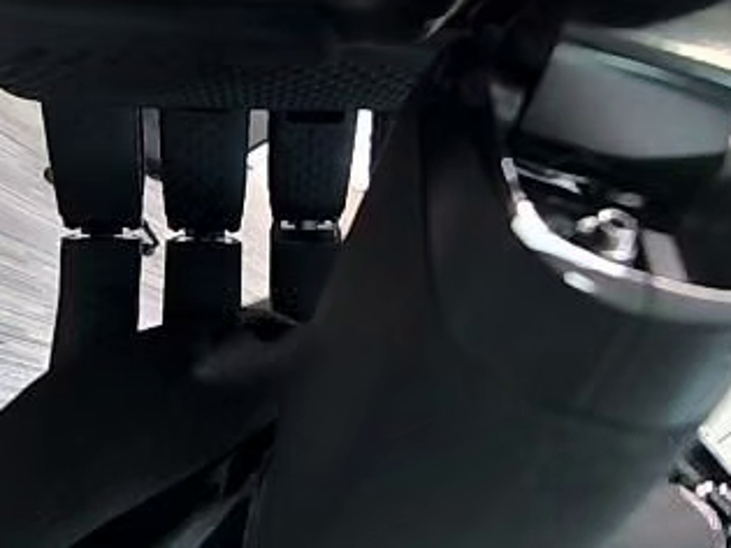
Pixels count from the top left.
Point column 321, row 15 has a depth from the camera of 6.6 cm.
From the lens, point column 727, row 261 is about 6.8 cm away.
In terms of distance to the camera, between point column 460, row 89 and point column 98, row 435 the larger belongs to point column 98, row 435.
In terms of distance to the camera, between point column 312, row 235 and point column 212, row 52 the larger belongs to point column 312, row 235.
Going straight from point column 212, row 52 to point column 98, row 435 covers 6.2 cm.
